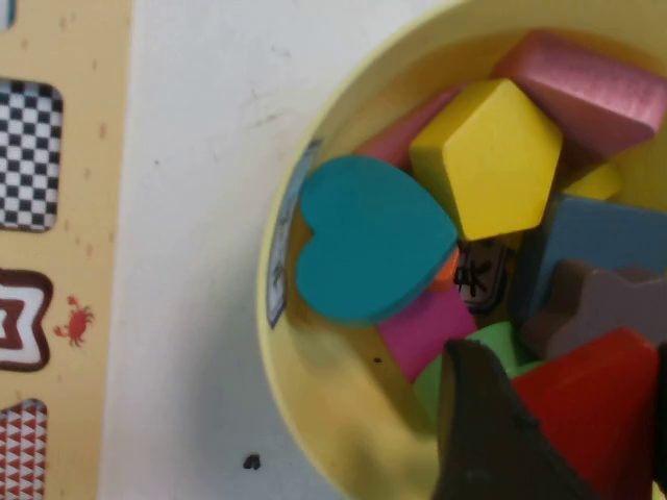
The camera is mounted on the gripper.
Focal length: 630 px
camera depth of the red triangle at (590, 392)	108 mm
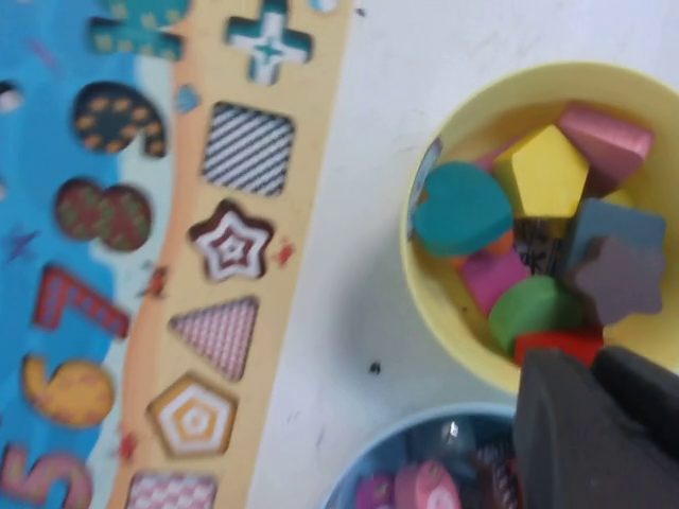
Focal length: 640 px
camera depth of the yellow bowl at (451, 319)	255 mm
